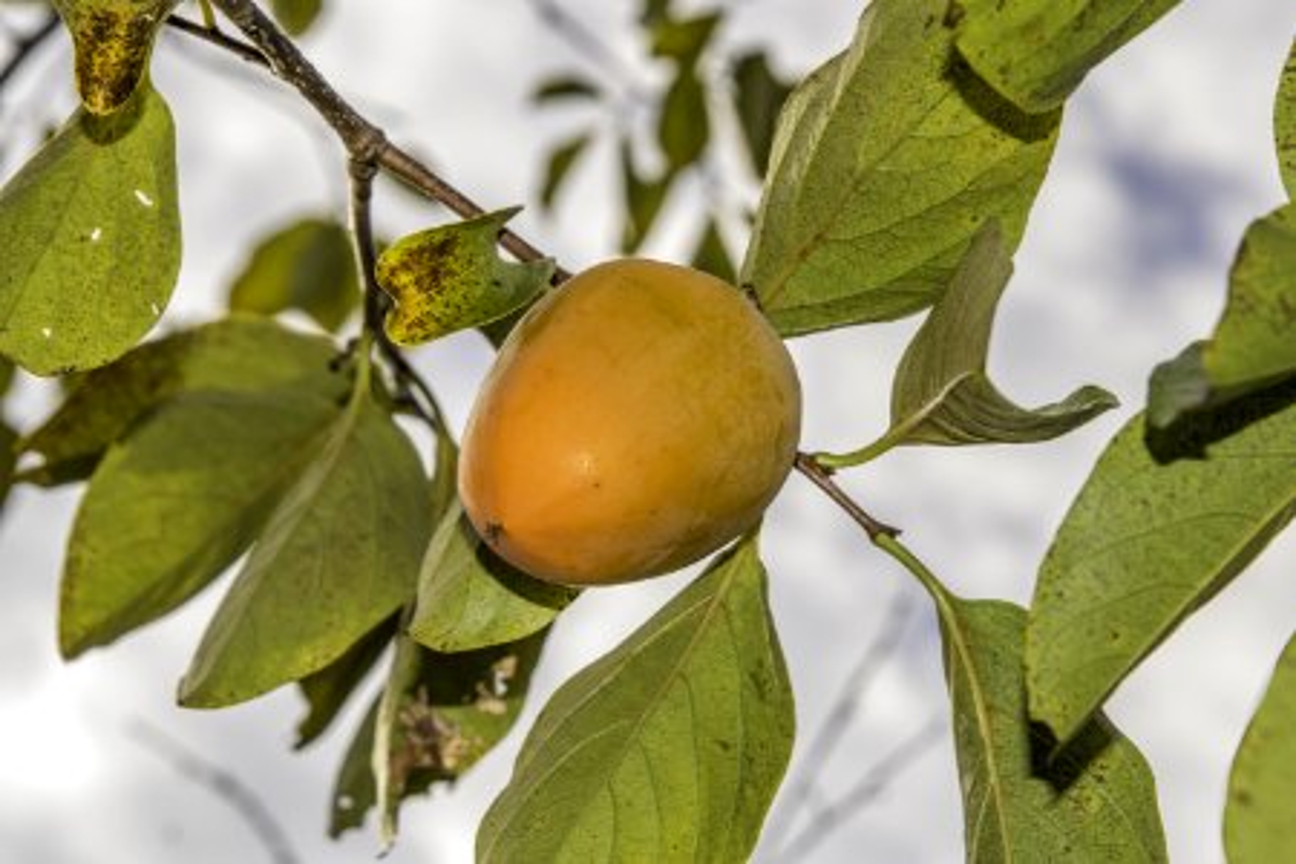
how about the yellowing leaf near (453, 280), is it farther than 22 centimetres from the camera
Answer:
Yes
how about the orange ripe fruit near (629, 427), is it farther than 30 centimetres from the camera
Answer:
Yes
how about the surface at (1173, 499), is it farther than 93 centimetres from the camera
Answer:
No
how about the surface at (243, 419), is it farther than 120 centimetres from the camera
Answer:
No
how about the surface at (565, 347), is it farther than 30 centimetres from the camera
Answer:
Yes
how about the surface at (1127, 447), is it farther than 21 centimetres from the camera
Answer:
Yes
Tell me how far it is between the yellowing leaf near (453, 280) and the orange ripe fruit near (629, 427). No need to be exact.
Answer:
Estimated: 5 centimetres.
